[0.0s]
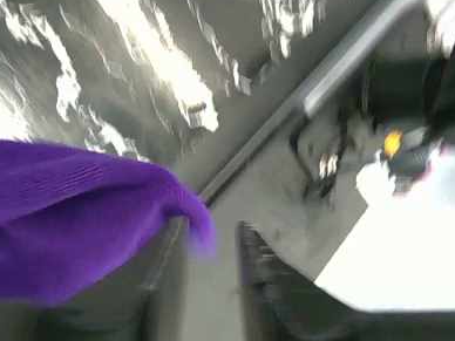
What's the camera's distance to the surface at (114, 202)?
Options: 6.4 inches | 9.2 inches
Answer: 9.2 inches
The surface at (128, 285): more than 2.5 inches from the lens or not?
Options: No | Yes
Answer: Yes
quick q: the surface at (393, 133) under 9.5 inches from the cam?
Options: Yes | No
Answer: No
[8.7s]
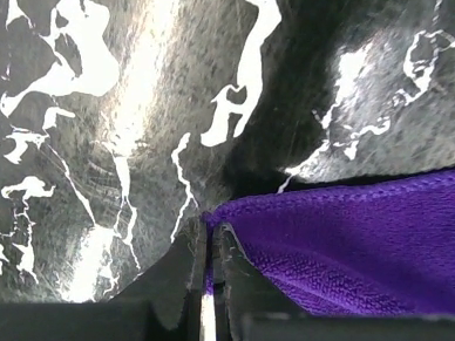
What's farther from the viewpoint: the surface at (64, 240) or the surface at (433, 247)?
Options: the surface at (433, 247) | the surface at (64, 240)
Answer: the surface at (64, 240)
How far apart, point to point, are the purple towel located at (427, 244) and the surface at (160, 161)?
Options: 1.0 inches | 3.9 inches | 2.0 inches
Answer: 3.9 inches
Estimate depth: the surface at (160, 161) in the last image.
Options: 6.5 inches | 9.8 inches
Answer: 6.5 inches
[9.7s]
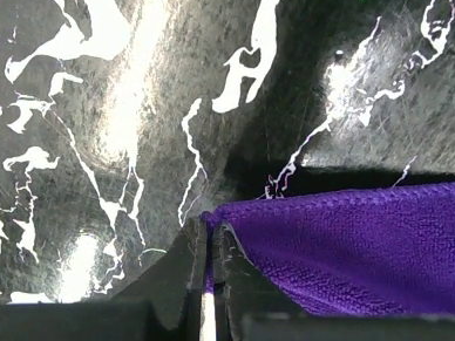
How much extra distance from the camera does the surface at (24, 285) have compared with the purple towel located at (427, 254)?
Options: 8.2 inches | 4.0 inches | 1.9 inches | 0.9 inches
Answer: 1.9 inches
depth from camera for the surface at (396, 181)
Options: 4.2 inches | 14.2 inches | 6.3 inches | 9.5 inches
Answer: 6.3 inches
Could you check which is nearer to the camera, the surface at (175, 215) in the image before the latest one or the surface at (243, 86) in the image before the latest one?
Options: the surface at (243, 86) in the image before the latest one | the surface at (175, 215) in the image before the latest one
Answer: the surface at (243, 86) in the image before the latest one
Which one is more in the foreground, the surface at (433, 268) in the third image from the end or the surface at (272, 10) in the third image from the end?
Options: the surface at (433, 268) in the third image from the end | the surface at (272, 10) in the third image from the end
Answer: the surface at (272, 10) in the third image from the end
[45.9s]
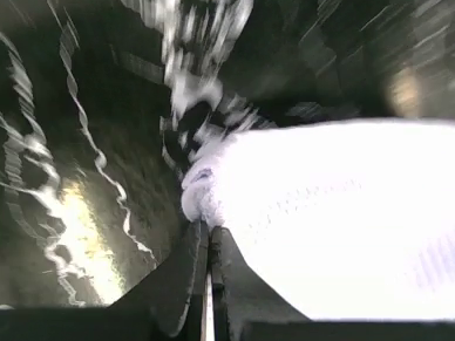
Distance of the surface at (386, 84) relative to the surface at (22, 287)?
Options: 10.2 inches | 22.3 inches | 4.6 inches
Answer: 10.2 inches
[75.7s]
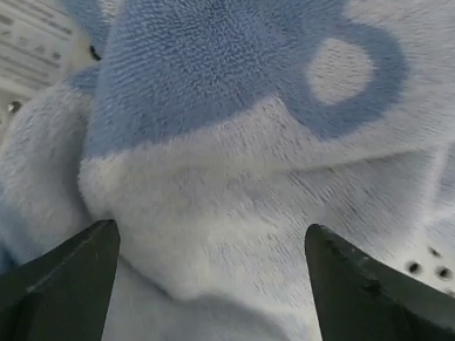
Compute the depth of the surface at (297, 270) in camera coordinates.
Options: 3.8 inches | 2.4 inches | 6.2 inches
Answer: 6.2 inches
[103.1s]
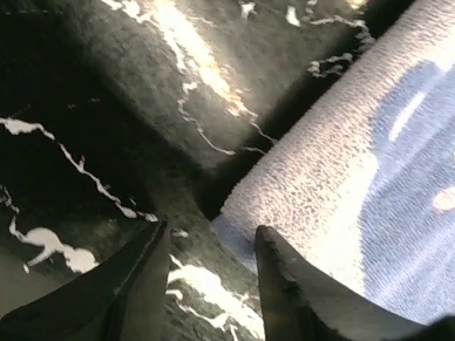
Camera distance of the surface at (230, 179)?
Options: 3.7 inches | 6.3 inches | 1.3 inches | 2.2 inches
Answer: 6.3 inches
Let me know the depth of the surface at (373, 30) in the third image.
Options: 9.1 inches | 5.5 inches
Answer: 5.5 inches
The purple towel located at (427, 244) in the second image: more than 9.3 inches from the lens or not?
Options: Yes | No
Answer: No
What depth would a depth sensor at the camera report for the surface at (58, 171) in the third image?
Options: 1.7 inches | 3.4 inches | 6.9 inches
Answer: 6.9 inches
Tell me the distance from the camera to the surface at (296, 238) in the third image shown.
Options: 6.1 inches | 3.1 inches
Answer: 6.1 inches
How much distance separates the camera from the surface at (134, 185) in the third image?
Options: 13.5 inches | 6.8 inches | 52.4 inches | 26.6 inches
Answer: 6.8 inches
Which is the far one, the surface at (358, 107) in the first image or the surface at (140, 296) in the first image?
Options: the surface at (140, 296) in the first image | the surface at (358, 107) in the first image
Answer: the surface at (358, 107) in the first image
